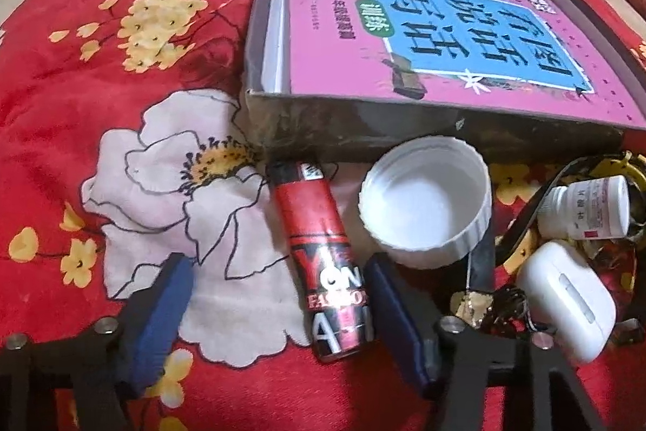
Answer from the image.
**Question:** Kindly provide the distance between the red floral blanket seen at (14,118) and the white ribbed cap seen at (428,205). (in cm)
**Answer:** ~23.4 cm

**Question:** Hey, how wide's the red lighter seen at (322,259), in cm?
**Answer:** Around 2.1 cm across.

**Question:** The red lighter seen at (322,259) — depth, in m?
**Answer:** 0.113 m from the camera.

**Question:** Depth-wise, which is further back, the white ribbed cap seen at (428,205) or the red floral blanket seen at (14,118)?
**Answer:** It's the red floral blanket.

